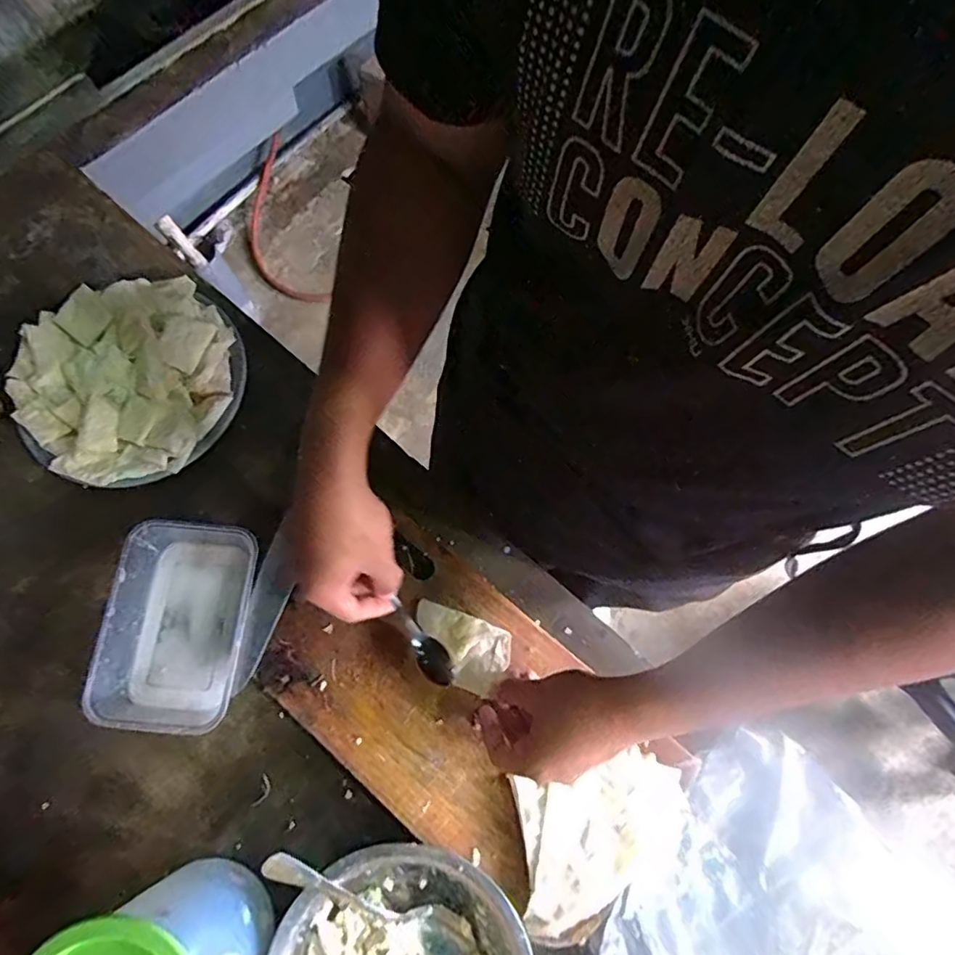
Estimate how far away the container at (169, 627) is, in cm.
50.6
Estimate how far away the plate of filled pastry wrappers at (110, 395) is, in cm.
56.4
